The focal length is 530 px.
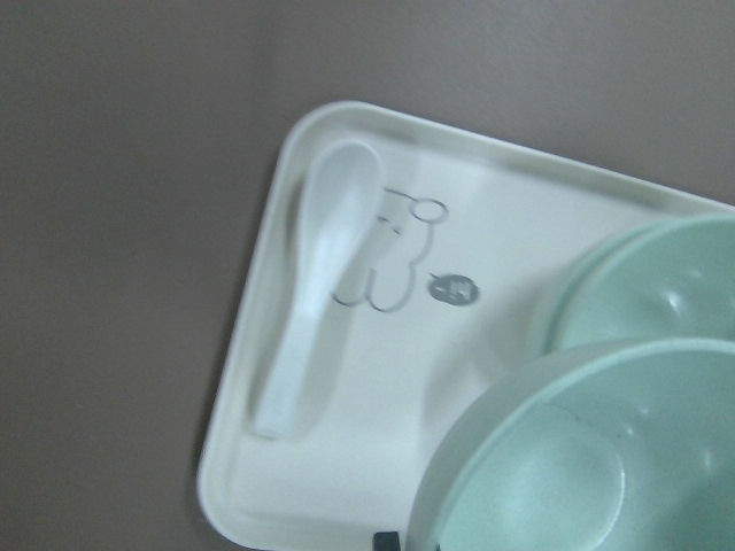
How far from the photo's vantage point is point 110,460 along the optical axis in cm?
24.8

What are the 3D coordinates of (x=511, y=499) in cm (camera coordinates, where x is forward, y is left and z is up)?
(18.5, -5.0, -7.7)

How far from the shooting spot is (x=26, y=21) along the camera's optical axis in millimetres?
239

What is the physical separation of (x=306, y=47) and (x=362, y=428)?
192mm

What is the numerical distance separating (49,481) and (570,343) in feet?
0.80

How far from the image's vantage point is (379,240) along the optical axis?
270mm

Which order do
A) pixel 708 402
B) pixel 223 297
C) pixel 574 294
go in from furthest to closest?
pixel 223 297
pixel 574 294
pixel 708 402

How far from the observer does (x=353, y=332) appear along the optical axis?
26.8 centimetres

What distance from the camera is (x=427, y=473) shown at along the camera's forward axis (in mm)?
167

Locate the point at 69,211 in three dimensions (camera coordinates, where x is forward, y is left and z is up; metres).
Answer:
(0.243, 0.136, 0.031)

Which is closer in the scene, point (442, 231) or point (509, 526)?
point (509, 526)

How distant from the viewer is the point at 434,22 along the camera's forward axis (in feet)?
0.91

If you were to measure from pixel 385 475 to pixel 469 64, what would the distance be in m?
0.22

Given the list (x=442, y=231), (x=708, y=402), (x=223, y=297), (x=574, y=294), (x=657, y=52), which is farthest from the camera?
(x=657, y=52)

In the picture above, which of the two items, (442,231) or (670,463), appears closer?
(670,463)

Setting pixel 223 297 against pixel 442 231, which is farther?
pixel 442 231

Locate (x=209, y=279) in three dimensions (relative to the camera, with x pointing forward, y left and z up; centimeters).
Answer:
(25.5, 7.6, 0.0)

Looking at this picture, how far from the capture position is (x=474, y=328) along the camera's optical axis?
281 mm

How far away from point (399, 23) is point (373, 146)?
0.214ft

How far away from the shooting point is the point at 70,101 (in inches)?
9.55

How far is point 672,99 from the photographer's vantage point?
305 millimetres

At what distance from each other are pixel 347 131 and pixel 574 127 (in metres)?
0.13

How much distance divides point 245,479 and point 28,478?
9.7 centimetres
